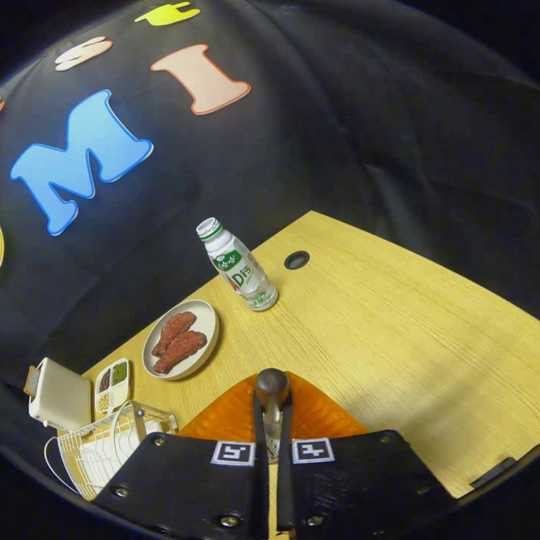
**Please work out how wide the white bottle is. [centimetres] Roughly is fine.**
I'd put it at 6 centimeters.

**Which of the white bottle and the wooden table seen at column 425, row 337 is at the front, depth-wise?**
Pretty sure it's the wooden table.

**What's the distance to the orange ribbed plate from the camera position, in centimetres? Roughly is fine.**
Roughly 9 centimeters.

